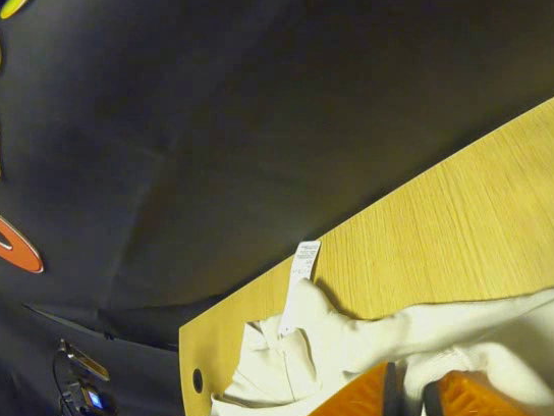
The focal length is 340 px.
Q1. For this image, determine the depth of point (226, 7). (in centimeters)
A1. 14.4

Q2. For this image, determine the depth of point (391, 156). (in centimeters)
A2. 24.6

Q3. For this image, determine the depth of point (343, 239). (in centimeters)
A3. 31.8

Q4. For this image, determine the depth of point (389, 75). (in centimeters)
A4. 17.8

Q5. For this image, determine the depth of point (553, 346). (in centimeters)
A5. 11.2

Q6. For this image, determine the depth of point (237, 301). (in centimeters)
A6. 48.0

